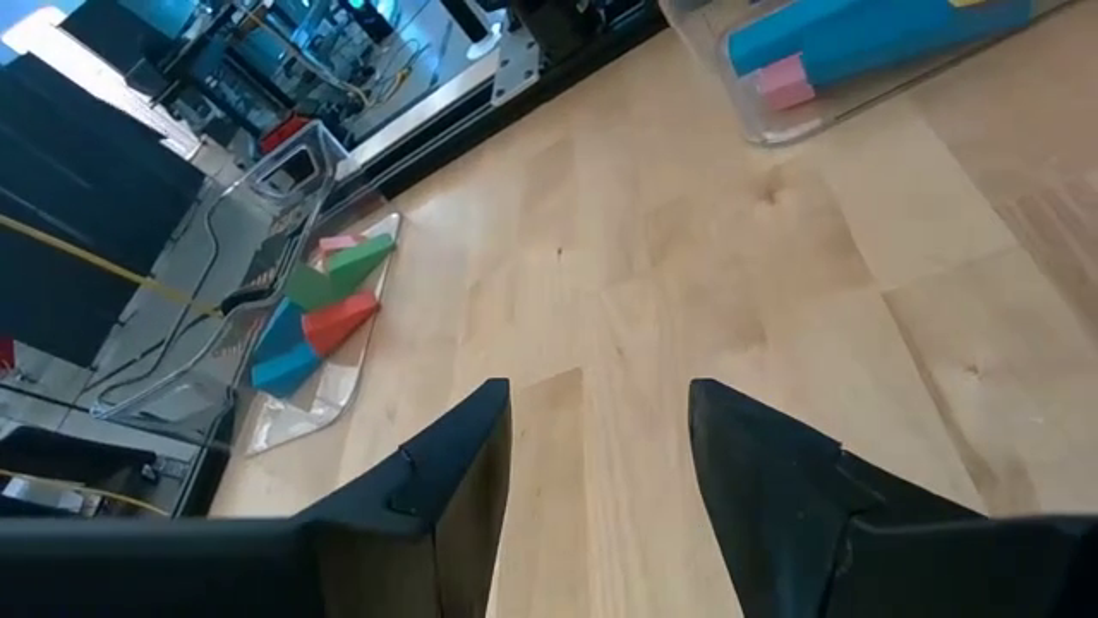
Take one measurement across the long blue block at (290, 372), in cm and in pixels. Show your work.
Physical span ≈ 5.4 cm
Edge pixels: (258, 388), (318, 359)
Apparent span = √((318 - 258)² + (388 - 359)²) = 67 px
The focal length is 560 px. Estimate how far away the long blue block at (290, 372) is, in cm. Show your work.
Distance = focal length · physical span / apparent span = 560 · 5.4 / 67 = 45.1 cm
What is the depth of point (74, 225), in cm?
379.9
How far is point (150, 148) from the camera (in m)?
4.047
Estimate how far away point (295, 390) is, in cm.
45.9
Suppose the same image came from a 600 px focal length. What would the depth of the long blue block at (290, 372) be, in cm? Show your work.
Distance = focal length · physical span / apparent span = 600 · 5.4 / 67 = 48.4 cm
